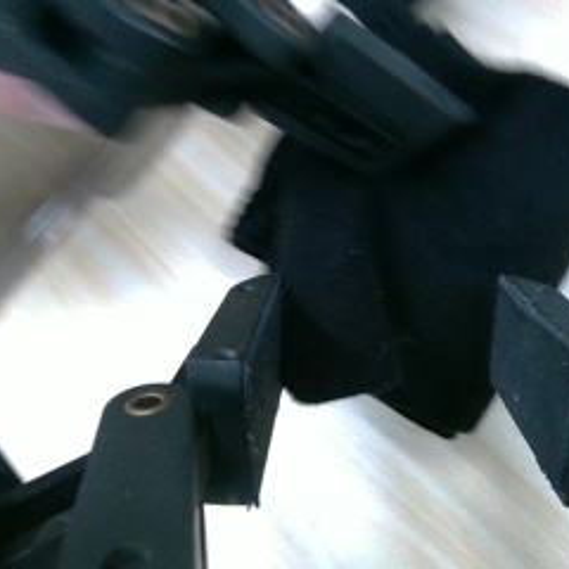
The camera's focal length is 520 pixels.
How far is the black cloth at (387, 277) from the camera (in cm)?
9.4
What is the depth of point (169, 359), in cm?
15.7
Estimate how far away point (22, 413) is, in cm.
16.3
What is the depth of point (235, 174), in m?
0.162
